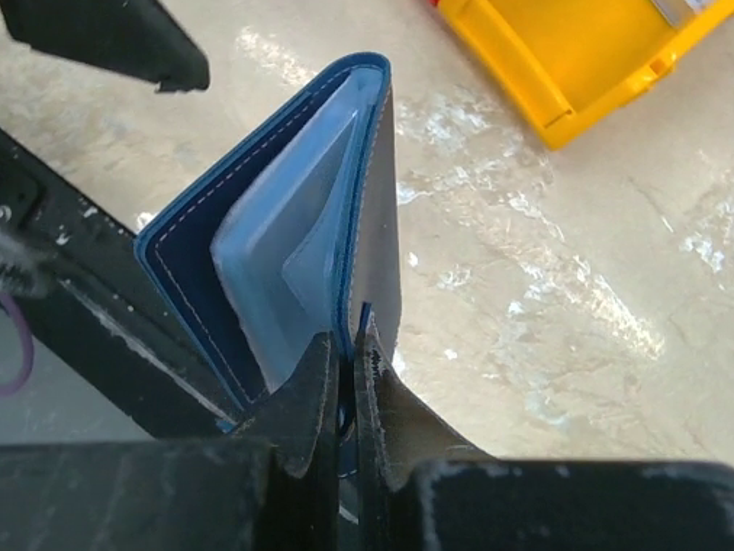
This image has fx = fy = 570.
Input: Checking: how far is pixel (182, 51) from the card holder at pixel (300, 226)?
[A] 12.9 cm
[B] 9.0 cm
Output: [B] 9.0 cm
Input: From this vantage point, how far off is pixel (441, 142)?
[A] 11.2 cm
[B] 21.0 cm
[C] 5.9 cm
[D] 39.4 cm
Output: [D] 39.4 cm
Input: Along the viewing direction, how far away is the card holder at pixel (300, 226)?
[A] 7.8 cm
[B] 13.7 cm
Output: [B] 13.7 cm
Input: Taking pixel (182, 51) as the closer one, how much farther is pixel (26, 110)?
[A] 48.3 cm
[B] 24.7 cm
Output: [B] 24.7 cm
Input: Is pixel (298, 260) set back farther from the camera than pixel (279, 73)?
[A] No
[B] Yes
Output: [A] No
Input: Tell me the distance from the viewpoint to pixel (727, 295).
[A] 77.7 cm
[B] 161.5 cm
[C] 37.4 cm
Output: [C] 37.4 cm
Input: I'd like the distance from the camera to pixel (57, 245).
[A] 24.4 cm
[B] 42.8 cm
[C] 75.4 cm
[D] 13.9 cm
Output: [B] 42.8 cm
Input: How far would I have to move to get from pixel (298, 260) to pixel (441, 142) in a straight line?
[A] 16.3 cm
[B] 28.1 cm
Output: [B] 28.1 cm
